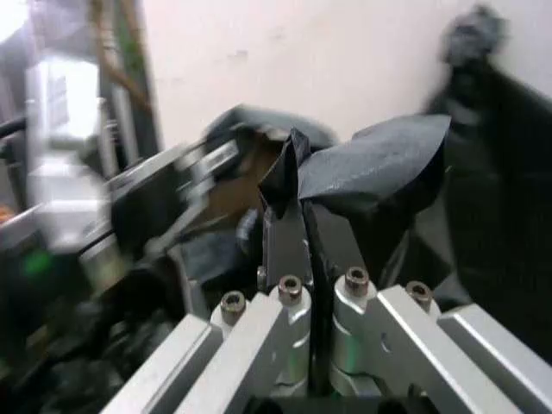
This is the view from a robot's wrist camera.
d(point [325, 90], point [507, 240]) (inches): 14.0
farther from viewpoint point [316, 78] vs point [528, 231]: point [316, 78]
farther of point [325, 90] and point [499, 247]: point [325, 90]
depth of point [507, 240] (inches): 16.5
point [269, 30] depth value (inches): 23.4
